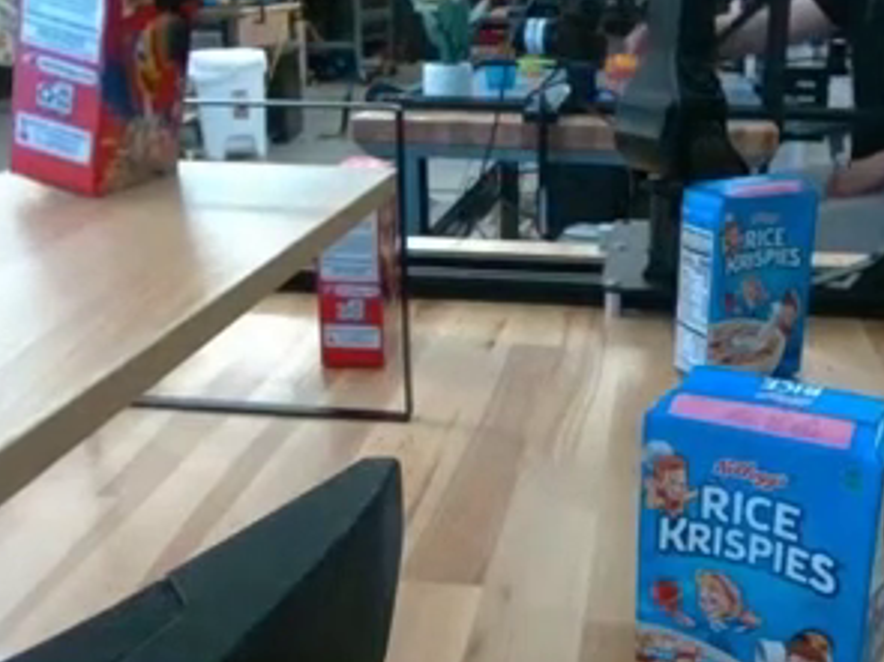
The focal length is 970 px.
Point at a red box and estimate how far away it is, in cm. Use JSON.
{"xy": [88, 31], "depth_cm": 41.6}
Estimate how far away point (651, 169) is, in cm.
71.9
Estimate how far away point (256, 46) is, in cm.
418.9
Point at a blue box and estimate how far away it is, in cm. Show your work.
Position in the image: (771, 576)
Edge pixels: (637, 562), (872, 595)
Size in pixels = sqrt((872 - 637)^2 + (595 - 562)^2) = 237 px
Actual size: about 7.3 cm
Distance = focal length * actual size / size in pixels = 970 * 7.3 / 237 = 29.9 cm
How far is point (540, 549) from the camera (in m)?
0.445
